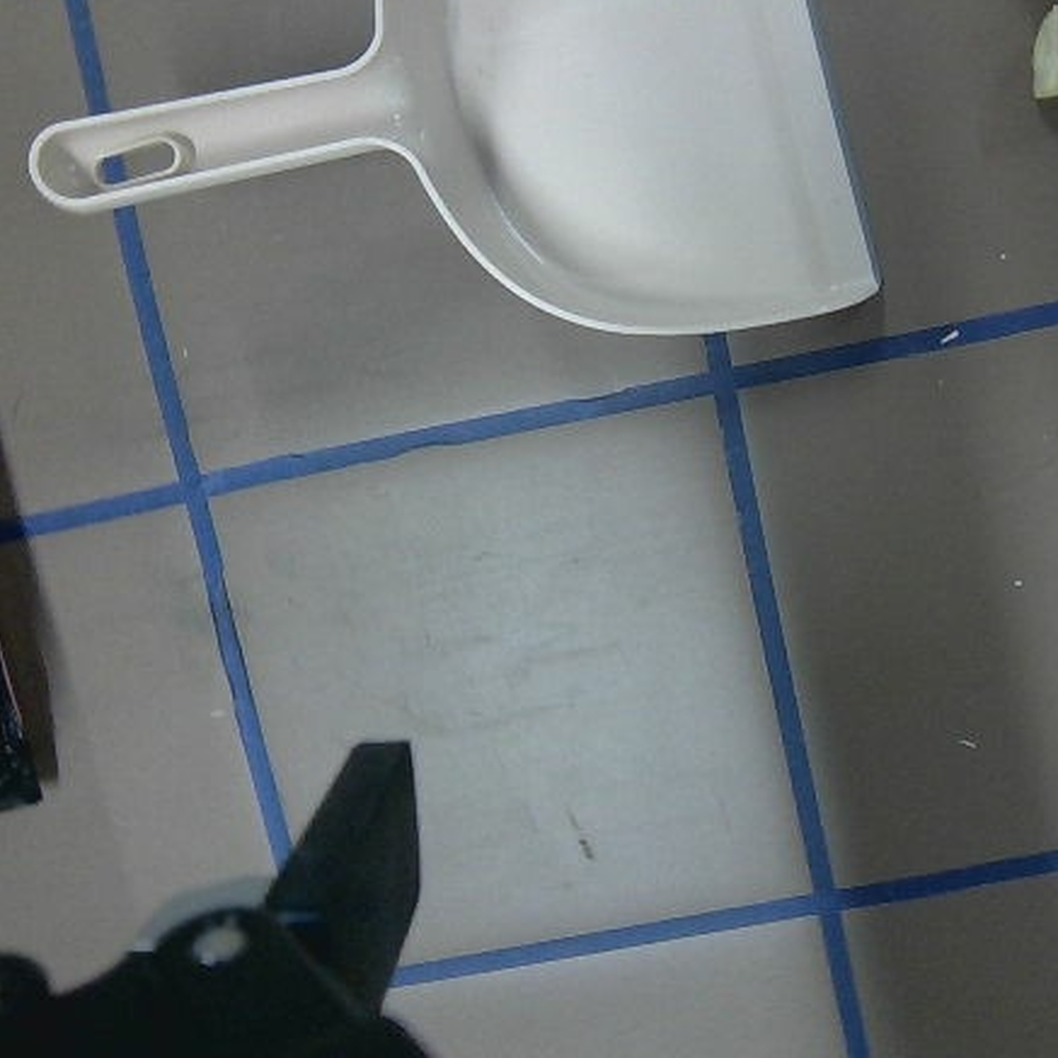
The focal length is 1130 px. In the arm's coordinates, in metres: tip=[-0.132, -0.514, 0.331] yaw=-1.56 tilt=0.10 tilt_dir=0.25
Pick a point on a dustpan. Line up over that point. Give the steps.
Dustpan: at (589, 66)
Spot straight below the gripper: (739, 483)
Gap right in the picture ≈ -0.059 m
Gap up in the picture ≈ 0.175 m
Picture right, in the arm's axes = (cos(yaw), sin(yaw)) = (cos(-1.56), sin(-1.56)) = (0.011, -1.000)
Picture up, in the arm's axes = (-sin(yaw), cos(yaw)) = (1.000, 0.011)
Move = gap right × picture right + gap up × picture up = -0.059 × (0.011, -1.000) + 0.175 × (1.000, 0.011) = (0.174, 0.061) m
Target = tip + move = (-0.132, -0.514) + (0.174, 0.061) = (0.042, -0.453) m
Length of the move = √(0.174² + 0.061²) = 0.184 m
Already lined up (within 0.02 m)? 0.184 ≥ 0.02, so no
